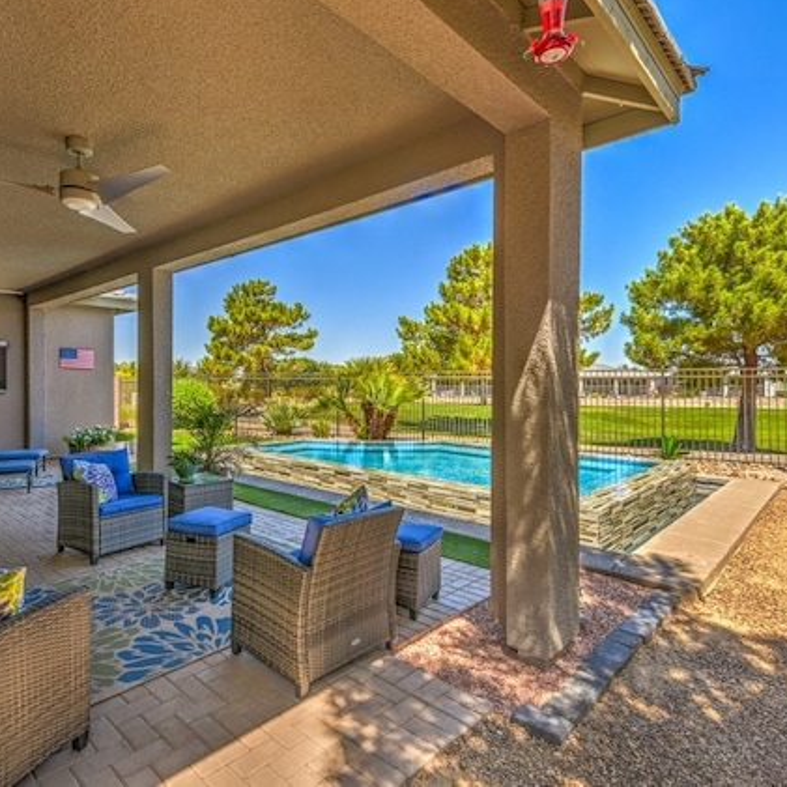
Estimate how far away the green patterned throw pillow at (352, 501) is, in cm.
310.3
